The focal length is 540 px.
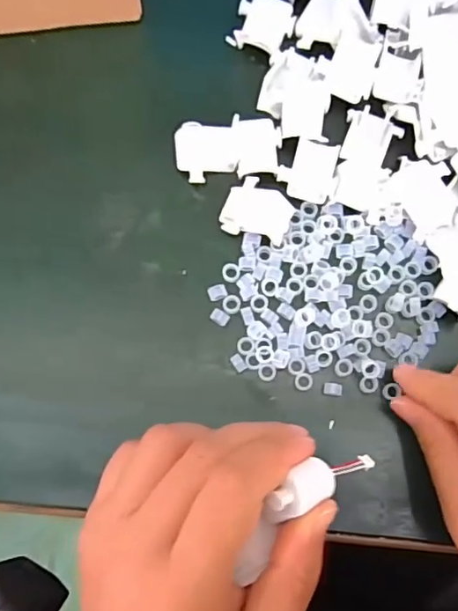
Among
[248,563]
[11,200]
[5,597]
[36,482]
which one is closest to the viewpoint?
[248,563]

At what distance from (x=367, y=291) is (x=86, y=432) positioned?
15.9 centimetres

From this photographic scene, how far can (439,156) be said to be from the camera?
0.273m

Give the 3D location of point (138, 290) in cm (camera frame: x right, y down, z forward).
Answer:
(-4.5, -0.6, 28.4)

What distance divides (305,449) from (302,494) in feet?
0.061

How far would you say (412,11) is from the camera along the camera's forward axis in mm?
281

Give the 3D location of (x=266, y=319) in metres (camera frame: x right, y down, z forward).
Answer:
(0.019, 0.008, 0.273)

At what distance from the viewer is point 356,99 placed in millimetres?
290

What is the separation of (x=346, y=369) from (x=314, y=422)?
0.031 m

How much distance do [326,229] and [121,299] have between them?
110 mm

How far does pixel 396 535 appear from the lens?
25.0cm

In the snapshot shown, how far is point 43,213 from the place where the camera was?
299 mm

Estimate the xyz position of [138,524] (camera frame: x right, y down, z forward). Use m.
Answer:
(-0.032, 0.077, 0.185)

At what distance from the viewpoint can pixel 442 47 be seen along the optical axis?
27.6cm

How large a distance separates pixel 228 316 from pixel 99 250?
0.244 feet

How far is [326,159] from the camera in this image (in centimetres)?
28.5

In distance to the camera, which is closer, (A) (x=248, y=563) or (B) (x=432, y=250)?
(A) (x=248, y=563)

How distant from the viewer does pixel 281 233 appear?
282mm

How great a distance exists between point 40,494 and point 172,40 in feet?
0.798

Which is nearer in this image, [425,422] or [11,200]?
[425,422]

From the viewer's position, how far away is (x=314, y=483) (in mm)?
192

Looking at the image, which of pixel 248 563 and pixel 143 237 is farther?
pixel 143 237

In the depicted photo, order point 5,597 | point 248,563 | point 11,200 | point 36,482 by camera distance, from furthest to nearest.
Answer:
1. point 11,200
2. point 36,482
3. point 5,597
4. point 248,563
